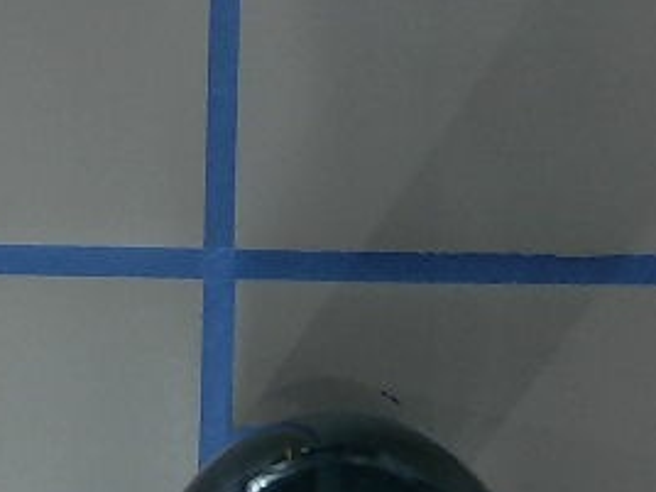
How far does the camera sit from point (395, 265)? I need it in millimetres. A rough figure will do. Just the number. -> 369
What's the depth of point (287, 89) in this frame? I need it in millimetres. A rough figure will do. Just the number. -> 371
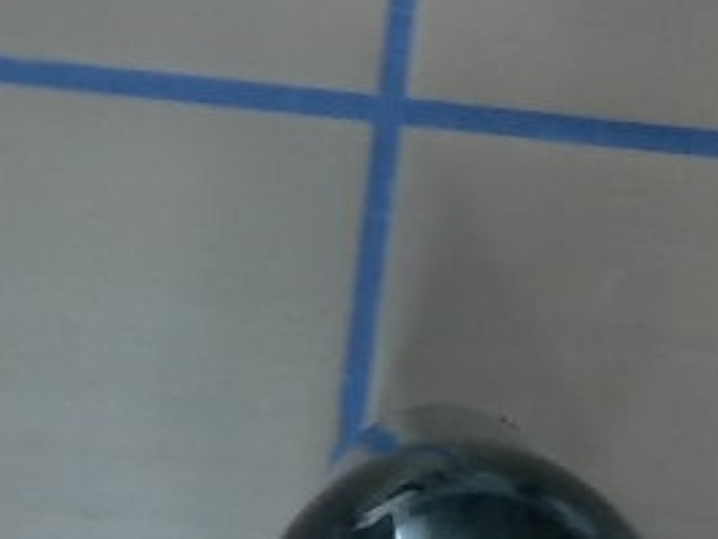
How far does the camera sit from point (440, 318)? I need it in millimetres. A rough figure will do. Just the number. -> 434
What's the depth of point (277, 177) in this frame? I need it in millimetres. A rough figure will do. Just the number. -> 434
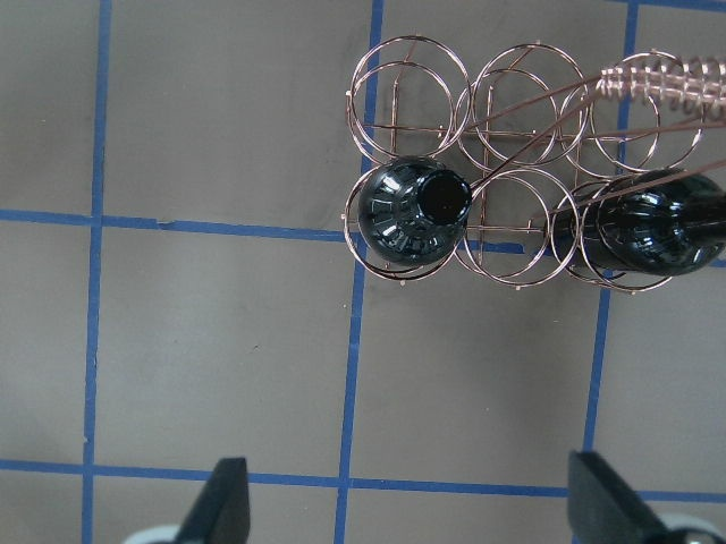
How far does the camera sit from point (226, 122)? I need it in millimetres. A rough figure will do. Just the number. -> 477
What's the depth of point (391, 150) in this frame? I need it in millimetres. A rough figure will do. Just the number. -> 484
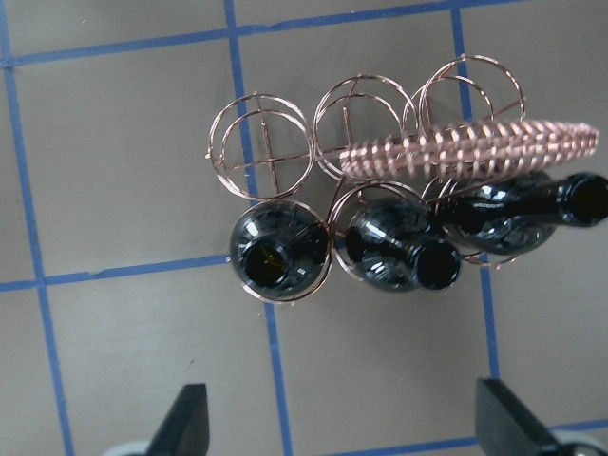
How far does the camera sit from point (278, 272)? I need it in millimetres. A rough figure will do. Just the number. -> 222
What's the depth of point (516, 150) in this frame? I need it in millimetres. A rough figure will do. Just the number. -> 155
